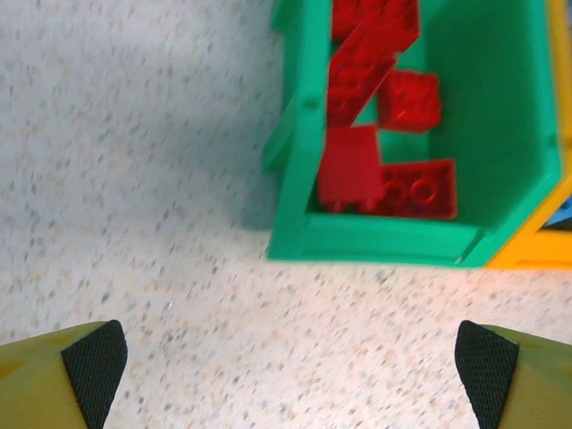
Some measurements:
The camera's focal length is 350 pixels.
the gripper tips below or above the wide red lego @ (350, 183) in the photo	below
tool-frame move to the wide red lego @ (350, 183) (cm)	right by 3, up by 1, forward by 9
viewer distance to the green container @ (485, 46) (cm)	19
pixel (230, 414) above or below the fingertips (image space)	below
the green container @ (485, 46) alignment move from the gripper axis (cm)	right by 10, up by 7
